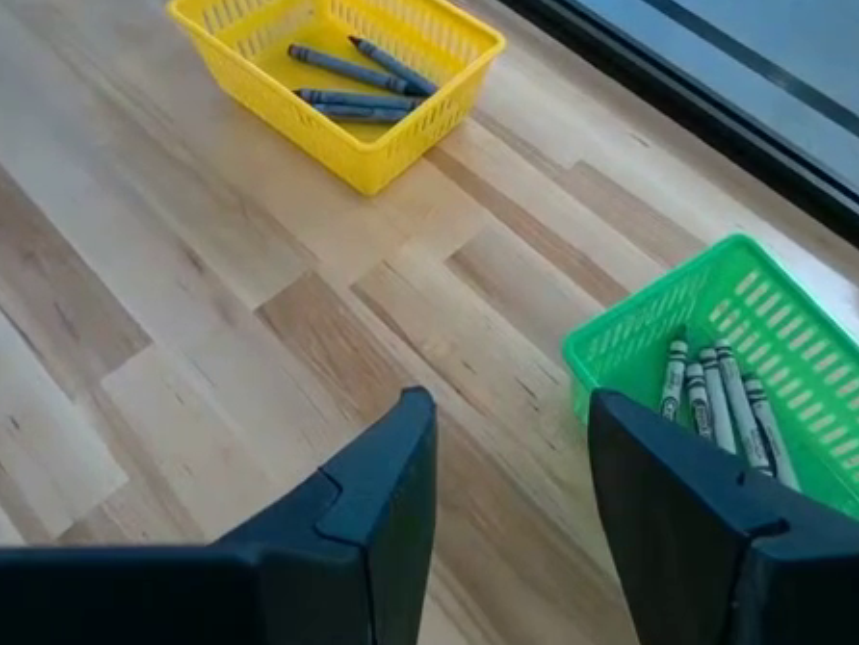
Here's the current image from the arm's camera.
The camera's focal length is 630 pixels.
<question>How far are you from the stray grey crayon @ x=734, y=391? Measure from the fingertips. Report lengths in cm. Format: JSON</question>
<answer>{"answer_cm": 22.8}</answer>
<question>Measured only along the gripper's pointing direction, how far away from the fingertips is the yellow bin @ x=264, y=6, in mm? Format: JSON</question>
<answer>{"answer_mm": 318}</answer>
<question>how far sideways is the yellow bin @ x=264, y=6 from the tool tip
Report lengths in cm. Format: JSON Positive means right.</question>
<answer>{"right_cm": -13.1}</answer>
